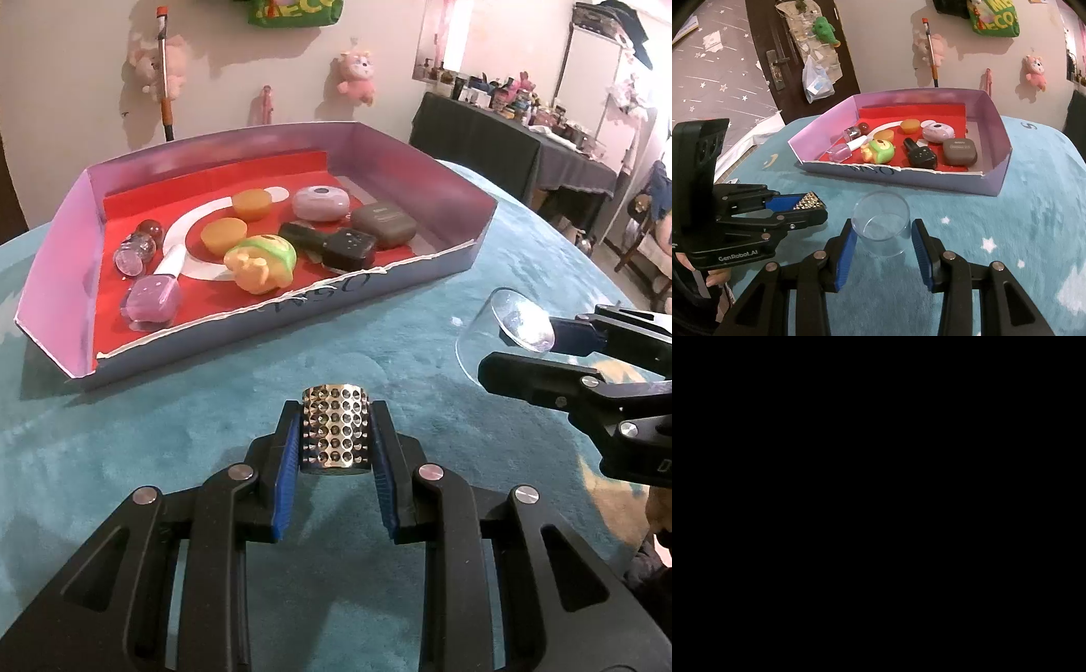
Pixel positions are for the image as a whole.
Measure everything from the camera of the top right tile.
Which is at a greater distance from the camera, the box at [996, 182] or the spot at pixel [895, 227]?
The box at [996, 182].
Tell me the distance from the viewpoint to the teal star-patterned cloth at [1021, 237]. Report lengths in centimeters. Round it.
The teal star-patterned cloth at [1021, 237] sits about 11 centimeters away.
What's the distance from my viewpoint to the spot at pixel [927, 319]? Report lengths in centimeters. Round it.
Close to 9 centimeters.
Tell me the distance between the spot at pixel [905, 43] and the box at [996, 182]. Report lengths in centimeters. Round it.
Roughly 125 centimeters in a straight line.
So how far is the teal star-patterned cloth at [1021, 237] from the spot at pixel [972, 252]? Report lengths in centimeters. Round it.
Close to 6 centimeters.
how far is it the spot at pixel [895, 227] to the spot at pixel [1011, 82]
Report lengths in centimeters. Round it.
That's roughly 131 centimeters.
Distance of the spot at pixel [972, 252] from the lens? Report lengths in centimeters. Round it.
I'd estimate 12 centimeters.
